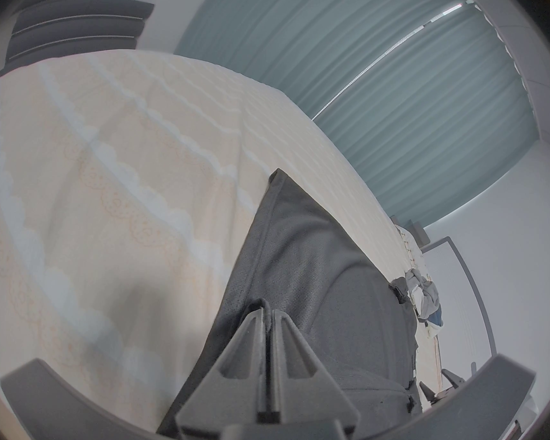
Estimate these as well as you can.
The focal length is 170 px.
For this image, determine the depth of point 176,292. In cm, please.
7.9
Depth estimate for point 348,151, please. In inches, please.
54.1
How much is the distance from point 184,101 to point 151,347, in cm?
26.9
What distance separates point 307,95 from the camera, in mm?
1205
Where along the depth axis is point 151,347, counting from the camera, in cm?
5.5
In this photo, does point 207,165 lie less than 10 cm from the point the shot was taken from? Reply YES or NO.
NO
